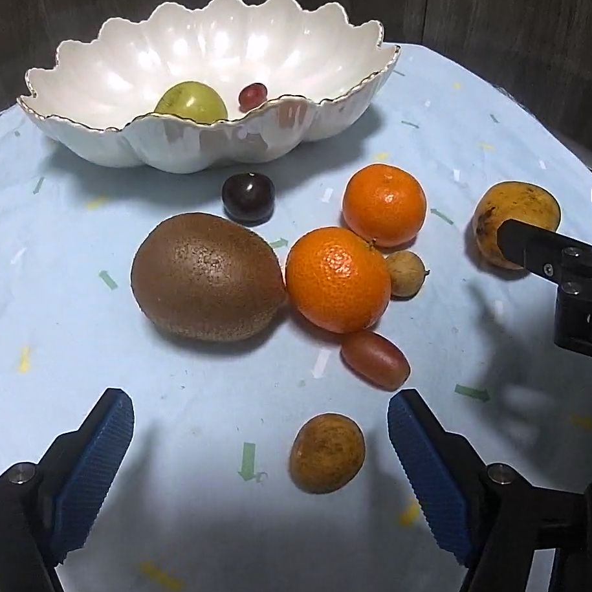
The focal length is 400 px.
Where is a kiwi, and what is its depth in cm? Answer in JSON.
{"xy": [204, 276], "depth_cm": 14.1}
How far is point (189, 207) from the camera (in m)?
0.23
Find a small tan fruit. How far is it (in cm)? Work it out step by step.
Pixel: (405, 267)
Endpoints: (403, 250), (412, 296)
Apparent span = √((412 − 403)² + (296 − 250)²) = 47 px
Physical span ≈ 2.2 cm
Depth = focal length × physical span ÷ apparent span = 400 × 2.2 ÷ 47 = 18.7 cm
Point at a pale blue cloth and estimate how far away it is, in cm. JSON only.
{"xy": [208, 577], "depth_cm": 11.1}
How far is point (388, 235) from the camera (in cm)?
18.9
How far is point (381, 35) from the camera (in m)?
0.26
